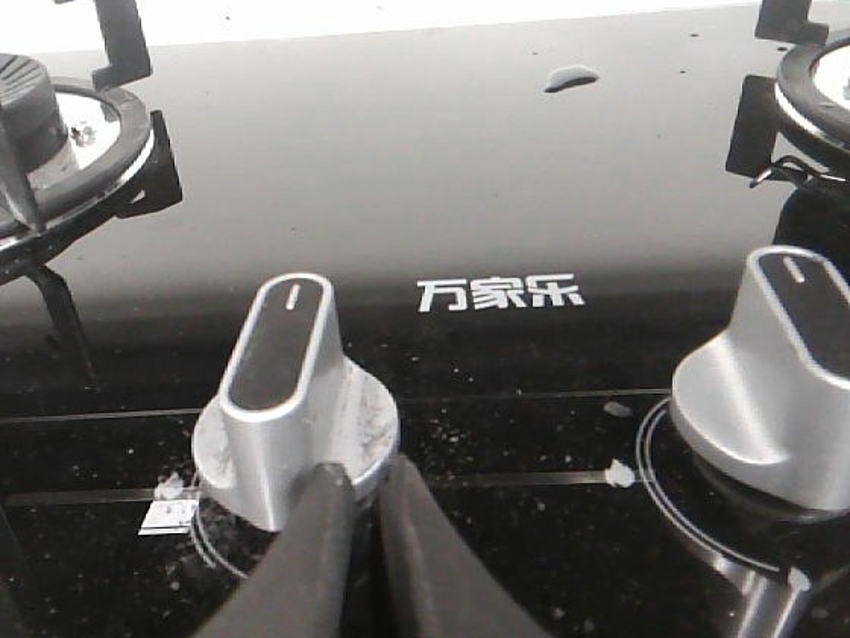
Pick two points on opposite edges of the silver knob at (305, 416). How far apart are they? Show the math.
Physical size ≈ 4.2 cm
Edges: (255, 526), (341, 339)
Apparent size = √((341 - 255)² + (526 - 339)²) = 206 px
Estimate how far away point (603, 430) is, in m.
0.174
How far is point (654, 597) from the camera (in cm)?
13.9
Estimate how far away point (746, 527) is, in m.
0.149
